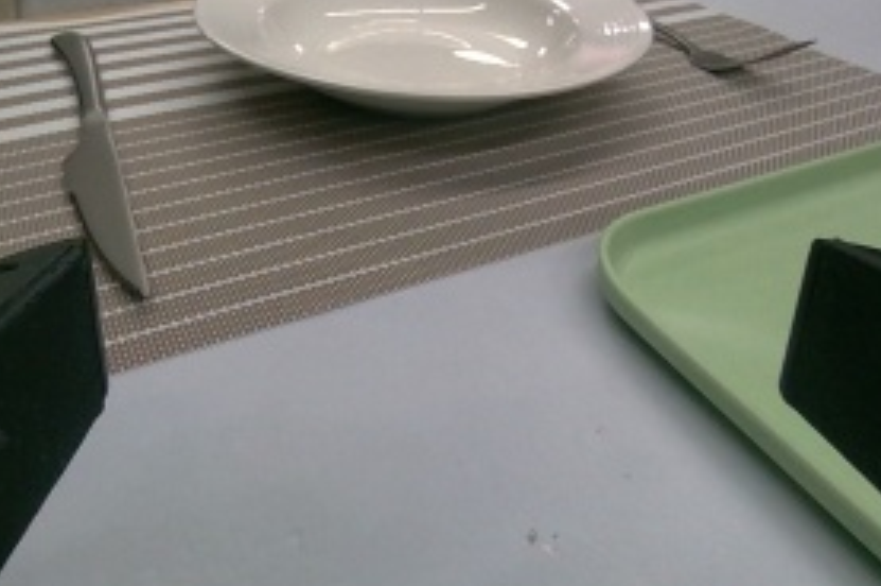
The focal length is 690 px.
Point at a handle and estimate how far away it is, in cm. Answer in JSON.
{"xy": [71, 42], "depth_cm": 35.4}
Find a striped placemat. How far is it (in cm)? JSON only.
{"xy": [316, 202], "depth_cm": 25.4}
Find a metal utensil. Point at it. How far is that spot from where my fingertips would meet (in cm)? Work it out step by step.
Where the fingertips would meet: pixel (427, 297), depth ≈ 11.4 cm
Metal utensil: pixel (93, 183), depth ≈ 25.9 cm
Forward = object depth - fingertip depth = 25.9 - 11.4 = 14.5 cm
Right of the fingertips ≈ -11.3 cm
Down from the fingertips ≈ -3.3 cm
Distance = √(forward² + right² + down²) = √(14.5² + (-11.3)² + (-3.3)²) = 18.7 cm
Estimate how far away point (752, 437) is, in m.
0.166
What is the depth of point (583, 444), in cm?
17.2
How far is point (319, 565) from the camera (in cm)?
14.7
